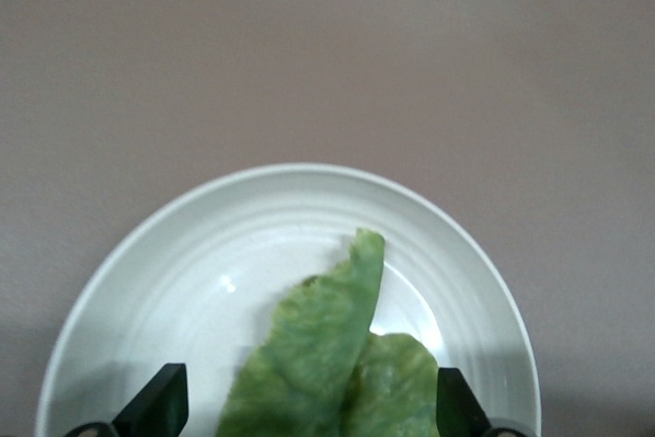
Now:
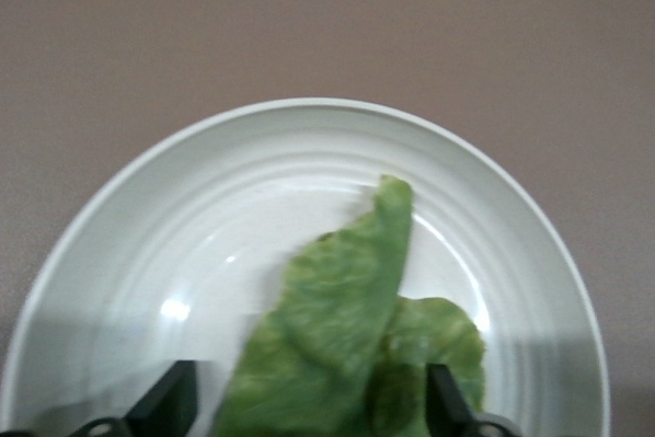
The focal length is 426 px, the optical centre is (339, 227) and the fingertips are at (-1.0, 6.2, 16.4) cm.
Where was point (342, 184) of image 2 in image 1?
[323, 233]
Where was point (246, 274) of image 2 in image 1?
[241, 311]
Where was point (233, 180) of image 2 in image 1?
[231, 231]
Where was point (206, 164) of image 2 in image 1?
[208, 219]
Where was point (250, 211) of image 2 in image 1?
[244, 258]
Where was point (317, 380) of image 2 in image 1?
[299, 403]
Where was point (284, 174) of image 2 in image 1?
[274, 225]
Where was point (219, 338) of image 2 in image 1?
[217, 366]
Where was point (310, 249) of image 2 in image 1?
[295, 292]
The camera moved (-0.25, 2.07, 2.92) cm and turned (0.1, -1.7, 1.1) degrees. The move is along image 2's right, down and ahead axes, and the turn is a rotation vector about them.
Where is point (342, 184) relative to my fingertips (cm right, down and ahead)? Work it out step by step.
Same point in image 1: (323, 233)
Lens distortion: small
With the camera's turn undone = (323, 233) rotated by (-0.1, 1.7, -1.1) degrees = (336, 234)
Disparity in y = 234 − 184 = 50 px
Pixels from centre = 234 − 227 = 7 px
Depth = (focal length × move down − pixels from centre × move ahead) / disparity = (426 × 2.07 − 7 × 2.92) / 50 = (881.82 − 20.44) / 50 = 861.38 / 50 = 17.2 cm
Right of the camera = (x − centre x) × depth / focal length = (342 − 339) × 17.2 / 426 = 0.1 cm
Down from the camera = (y − centre y) × depth / focal length = (184 − 227) × 17.2 / 426 = -1.7 cm
From the fingertips = (right, down, depth) − fingertips = (0.1, -1.7, 17.2) − (-1.0, 6.2, 16.4) = (1.1, -7.9, 0.8) cm
Between the fingers? no
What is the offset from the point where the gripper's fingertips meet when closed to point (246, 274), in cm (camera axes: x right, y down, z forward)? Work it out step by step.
Same point in image 1: (241, 311)
Lens distortion: small
With the camera's turn undone = (241, 311) rotated by (-0.1, 1.7, -1.1) degrees = (256, 313)
Disparity in y = 313 − 274 = 39 px
Pixels from centre = 313 − 227 = 86 px
Depth = (focal length × move down − pixels from centre × move ahead) / disparity = (426 × 2.07 − 86 × 2.92) / 39 = (881.82 − 251.12) / 39 = 630.7 / 39 = 16.2 cm
Right of the camera = (x − centre x) × depth / focal length = (246 − 339) × 16.2 / 426 = -3.5 cm
Down from the camera = (y − centre y) × depth / focal length = (274 − 227) × 16.2 / 426 = 1.8 cm
From the fingertips = (right, down, depth) − fingertips = (-3.5, 1.8, 16.2) − (-1.0, 6.2, 16.4) = (-2.5, -4.4, -0.2) cm
Between the fingers? no
